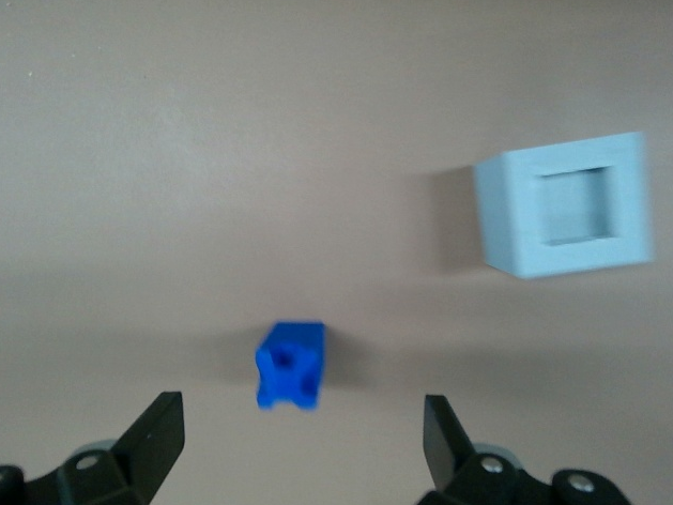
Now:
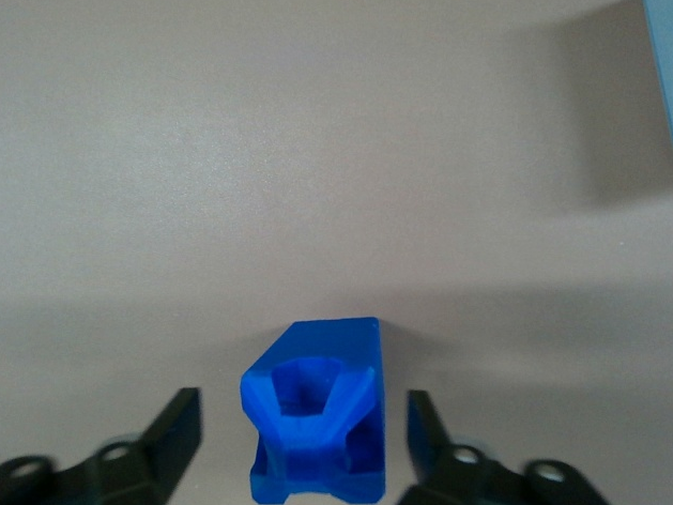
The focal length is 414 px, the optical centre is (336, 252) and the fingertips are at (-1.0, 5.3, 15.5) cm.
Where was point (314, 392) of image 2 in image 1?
[289, 360]
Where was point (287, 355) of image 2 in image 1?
[277, 342]
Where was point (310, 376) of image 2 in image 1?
[287, 351]
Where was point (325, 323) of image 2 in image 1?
[296, 325]
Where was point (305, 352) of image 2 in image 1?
[285, 341]
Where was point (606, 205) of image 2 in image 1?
[447, 273]
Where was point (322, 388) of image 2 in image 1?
[292, 357]
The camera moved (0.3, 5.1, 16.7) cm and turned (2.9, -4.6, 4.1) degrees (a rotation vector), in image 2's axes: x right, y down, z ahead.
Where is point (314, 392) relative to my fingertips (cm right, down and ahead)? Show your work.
In image 1: (289, 360)
Lens distortion: small, but the parallax is too slight for a reliable depth
Estimated depth ≈ 14.1 cm
Right of the camera = (x − centre x) × depth ÷ focal length = (314 − 336) × 14.1 ÷ 414 = -0.7 cm
Down from the camera = (y − centre y) × depth ÷ focal length = (392 − 252) × 14.1 ÷ 414 = 4.8 cm
Offset = (right, down, depth) − fingertips = (-0.7, 4.8, 14.1) − (-1.0, 5.3, 15.5) = (0.3, -0.5, -1.4) cm
Is that point where the fingertips would close? yes
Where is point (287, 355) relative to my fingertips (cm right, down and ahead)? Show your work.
In image 1: (277, 342)
Lens distortion: small
Without the rotation = (277, 342) rotated by (-2.9, 4.6, -4.1) degrees = (317, 366)
Disparity in x = 317 − 287 = 30 px
Pixels from centre = 317 − 336 = -19 px
Depth = (focal length × move right − pixels from centre × move ahead) ÷ disparity = (414 × 0.3 − (-19) × 16.7) ÷ 30 = (124.2 − (-317.3)) ÷ 30 = 441.5 ÷ 30 = 14.7 cm
Right of the camera = (x − centre x) × depth ÷ focal length = (287 − 336) × 14.7 ÷ 414 = -1.7 cm
Down from the camera = (y − centre y) × depth ÷ focal length = (355 − 252) × 14.7 ÷ 414 = 3.7 cm
Offset = (right, down, depth) − fingertips = (-1.7, 3.7, 14.7) − (-1.0, 5.3, 15.5) = (-0.7, -1.6, -0.8) cm
Is that point where the fingertips would close? maybe
